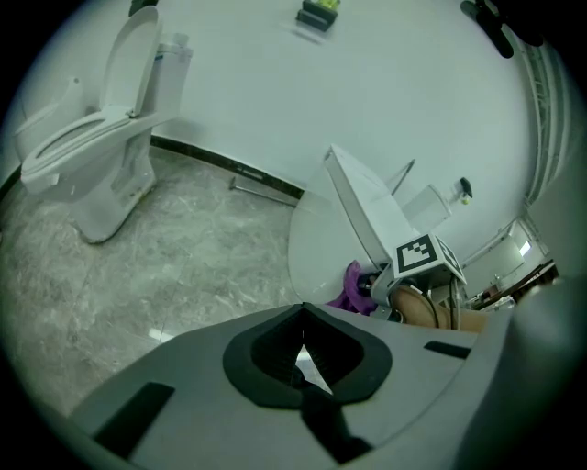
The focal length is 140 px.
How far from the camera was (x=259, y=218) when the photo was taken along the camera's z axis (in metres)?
0.798

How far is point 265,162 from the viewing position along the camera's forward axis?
0.889m

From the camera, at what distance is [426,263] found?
4.96 inches

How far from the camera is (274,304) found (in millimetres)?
560

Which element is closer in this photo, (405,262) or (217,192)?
(405,262)

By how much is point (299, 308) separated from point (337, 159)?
0.538 metres

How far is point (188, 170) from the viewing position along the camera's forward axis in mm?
730

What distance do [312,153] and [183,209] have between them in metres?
0.831

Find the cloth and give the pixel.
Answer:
(353,289)

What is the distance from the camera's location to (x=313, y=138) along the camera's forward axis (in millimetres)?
770

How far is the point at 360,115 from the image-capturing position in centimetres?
64.2

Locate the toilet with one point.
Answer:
(321, 240)

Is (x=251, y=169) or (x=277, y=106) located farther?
(x=251, y=169)

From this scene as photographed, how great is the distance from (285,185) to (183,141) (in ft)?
2.745

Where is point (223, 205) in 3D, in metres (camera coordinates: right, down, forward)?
(-0.432, -0.171, 0.725)

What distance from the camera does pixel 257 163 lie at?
897mm

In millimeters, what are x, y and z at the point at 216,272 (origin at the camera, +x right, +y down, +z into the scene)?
(-339, 152, 515)

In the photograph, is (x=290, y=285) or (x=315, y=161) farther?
(x=315, y=161)

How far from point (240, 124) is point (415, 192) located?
1.476 m
